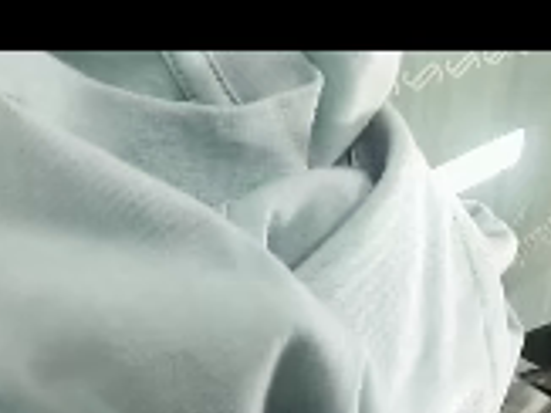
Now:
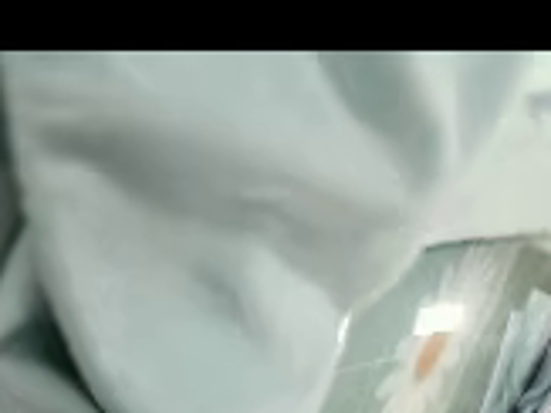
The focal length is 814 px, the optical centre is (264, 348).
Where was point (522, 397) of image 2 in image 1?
out of view
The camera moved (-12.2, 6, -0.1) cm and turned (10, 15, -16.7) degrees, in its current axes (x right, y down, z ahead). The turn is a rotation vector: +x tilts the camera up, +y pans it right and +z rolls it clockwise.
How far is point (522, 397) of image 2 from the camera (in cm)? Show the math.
Match in image 1: out of view, so can't triangulate
Depth by eye ≈ 73.7 cm
